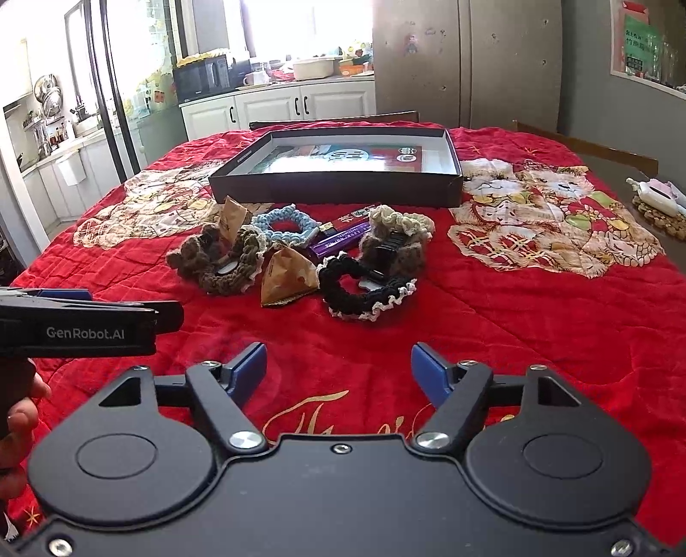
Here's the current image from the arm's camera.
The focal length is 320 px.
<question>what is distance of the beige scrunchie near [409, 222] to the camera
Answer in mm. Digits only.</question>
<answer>256</answer>
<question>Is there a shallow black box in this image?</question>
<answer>Yes.</answer>
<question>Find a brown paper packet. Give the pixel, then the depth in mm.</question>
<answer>[287, 277], 239 mm</answer>
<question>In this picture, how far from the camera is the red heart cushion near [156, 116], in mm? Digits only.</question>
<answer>No red heart cushion in view.</answer>
